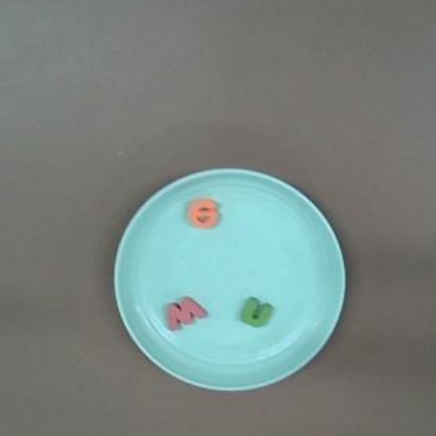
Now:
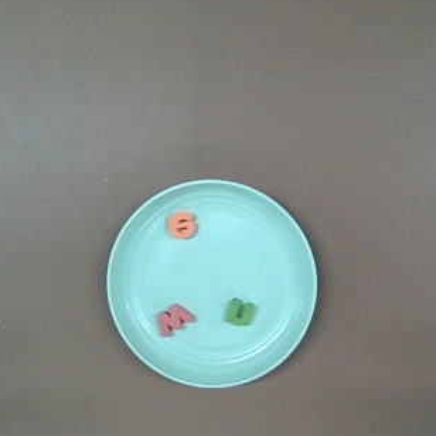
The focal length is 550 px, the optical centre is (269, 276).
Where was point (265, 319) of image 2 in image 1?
[282, 322]
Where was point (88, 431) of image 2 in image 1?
[80, 416]
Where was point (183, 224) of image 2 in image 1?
[204, 213]
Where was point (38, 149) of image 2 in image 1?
[45, 107]
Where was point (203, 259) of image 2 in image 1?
[222, 252]
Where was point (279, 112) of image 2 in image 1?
[325, 98]
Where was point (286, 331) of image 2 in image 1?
[304, 338]
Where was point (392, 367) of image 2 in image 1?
[408, 381]
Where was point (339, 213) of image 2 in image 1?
[375, 217]
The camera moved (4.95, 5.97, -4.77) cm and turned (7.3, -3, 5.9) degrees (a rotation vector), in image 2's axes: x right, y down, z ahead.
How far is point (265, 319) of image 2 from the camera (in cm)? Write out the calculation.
In image 1: (282, 322)
Lens distortion: small
Without the rotation = (282, 322) rotated by (-7.3, 3, -5.9) degrees = (320, 391)
Shift in y = 391 - 319 = 72 px
Pixels from centre = 391 - 276 = 115 px
Depth = (focal length * move down - pixels from centre * move ahead) / shift = (550 * 5.97 - 115 * (-4.77)) / 72 = (3283.5 - (-548.55)) / 72 = 3832.05 / 72 = 53.2 cm
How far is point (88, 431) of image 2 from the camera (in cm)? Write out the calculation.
In image 1: (80, 416)
Lens distortion: small
Without the rotation = (80, 416) rotated by (-7.3, 3, -5.9) degrees = (123, 509)
Shift in y = 509 - 431 = 78 px
Pixels from centre = 509 - 276 = 233 px
Depth = (focal length * move down - pixels from centre * move ahead) / shift = (550 * 5.97 - 233 * (-4.77)) / 78 = (3283.5 - (-1111.41)) / 78 = 4394.91 / 78 = 56.3 cm
